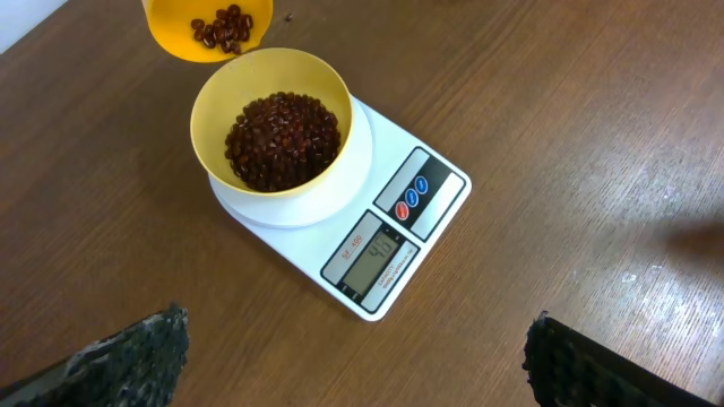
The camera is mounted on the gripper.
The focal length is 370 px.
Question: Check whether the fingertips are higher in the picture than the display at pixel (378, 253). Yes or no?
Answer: No.

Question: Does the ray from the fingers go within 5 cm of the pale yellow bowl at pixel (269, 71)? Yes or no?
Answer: No.

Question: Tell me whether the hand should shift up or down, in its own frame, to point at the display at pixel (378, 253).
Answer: In gripper coordinates, the vertical direction toward the display at pixel (378, 253) is down.

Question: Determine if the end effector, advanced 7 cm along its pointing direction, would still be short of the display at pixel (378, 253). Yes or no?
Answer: Yes.

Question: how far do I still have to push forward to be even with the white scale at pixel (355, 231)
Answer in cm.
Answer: Still 19.5 cm.

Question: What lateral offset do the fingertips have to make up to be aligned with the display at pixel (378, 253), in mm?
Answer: Looks like 13 mm to the right.

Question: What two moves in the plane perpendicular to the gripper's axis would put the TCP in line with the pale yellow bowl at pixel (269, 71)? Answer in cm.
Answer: Shift 7.6 cm to the left and 3.8 cm up.

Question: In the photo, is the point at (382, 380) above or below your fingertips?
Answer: In the photo, the point at (382, 380) is below the fingertips.

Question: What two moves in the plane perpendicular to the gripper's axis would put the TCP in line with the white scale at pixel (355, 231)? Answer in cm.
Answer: In the tool frame, pointing the fingers straight at the white scale at pixel (355, 231) calls for a shift of 0.6 cm to the left and 8.3 cm down.

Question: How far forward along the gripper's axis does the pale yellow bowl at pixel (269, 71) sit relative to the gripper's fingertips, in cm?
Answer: 24.6 cm or so.

